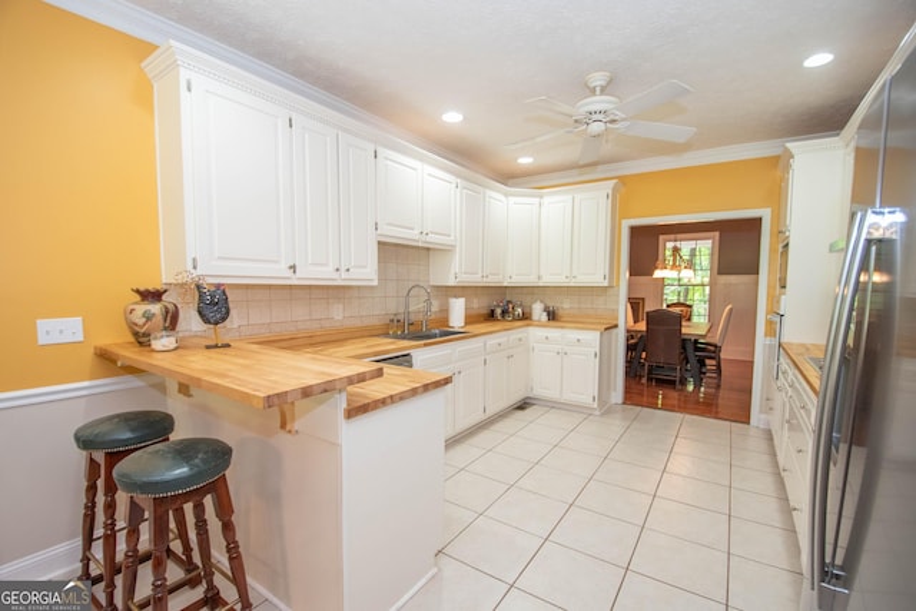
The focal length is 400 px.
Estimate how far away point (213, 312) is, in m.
1.91
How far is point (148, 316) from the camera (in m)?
1.90
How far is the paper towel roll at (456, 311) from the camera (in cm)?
393.4
